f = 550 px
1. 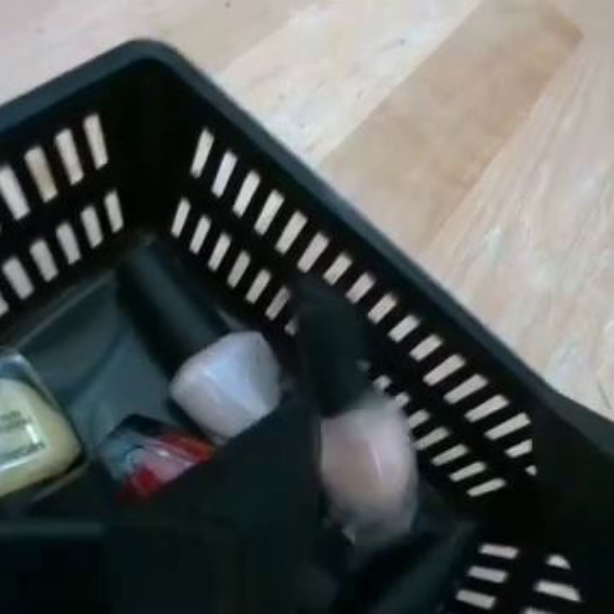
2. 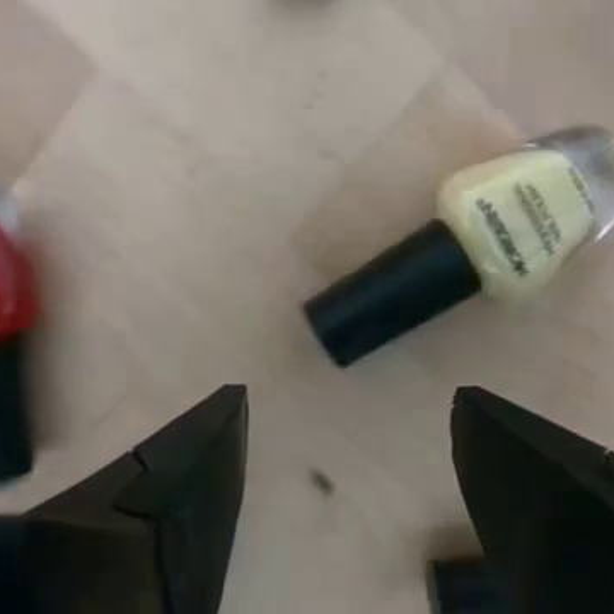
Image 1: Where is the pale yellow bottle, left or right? left
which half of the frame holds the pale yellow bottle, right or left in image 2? right
